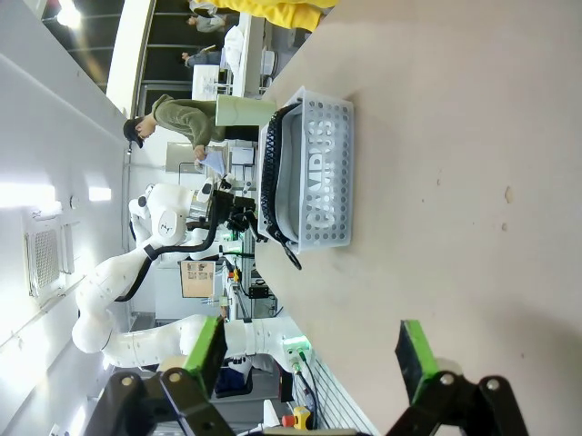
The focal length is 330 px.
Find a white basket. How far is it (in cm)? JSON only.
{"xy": [314, 200], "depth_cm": 42.5}
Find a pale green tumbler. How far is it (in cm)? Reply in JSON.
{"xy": [235, 111], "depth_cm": 82.2}
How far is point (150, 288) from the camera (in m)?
4.46
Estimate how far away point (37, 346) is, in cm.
194.9
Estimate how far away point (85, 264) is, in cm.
315.4
